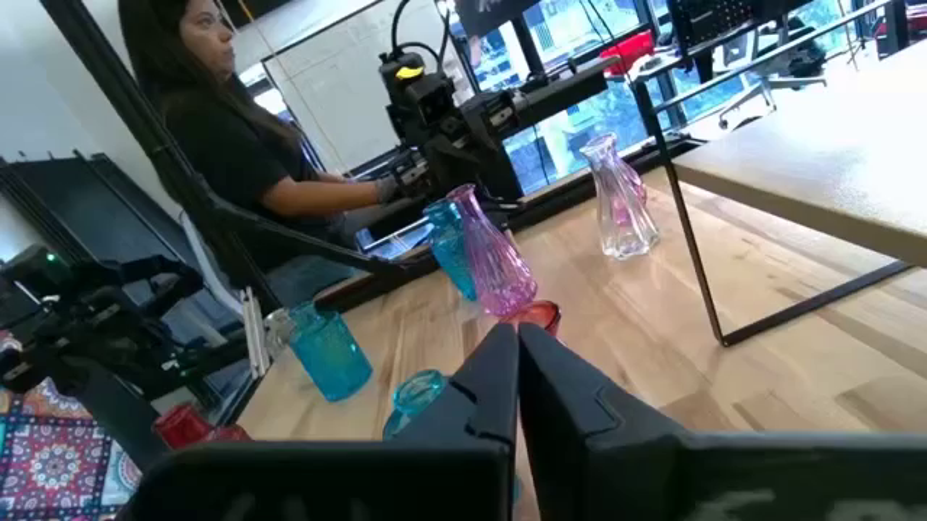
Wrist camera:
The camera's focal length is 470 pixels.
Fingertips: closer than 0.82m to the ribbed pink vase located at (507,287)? yes
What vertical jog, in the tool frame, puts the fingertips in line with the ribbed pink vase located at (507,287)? down by 0.158m
